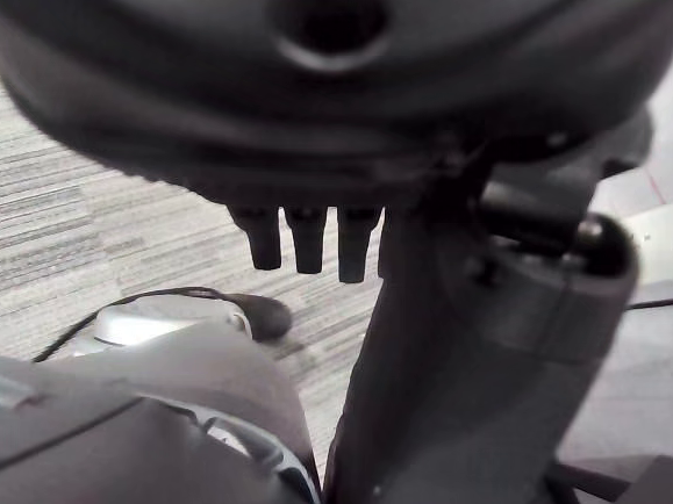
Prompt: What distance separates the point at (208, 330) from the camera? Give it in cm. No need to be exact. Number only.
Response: 18

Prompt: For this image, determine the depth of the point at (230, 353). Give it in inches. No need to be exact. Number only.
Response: 6

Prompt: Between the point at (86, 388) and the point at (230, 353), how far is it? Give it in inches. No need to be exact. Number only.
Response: 3

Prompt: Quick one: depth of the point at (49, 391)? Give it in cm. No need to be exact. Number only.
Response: 6

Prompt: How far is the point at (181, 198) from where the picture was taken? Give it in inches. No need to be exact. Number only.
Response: 25

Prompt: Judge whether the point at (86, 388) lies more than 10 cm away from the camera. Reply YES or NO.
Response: NO.

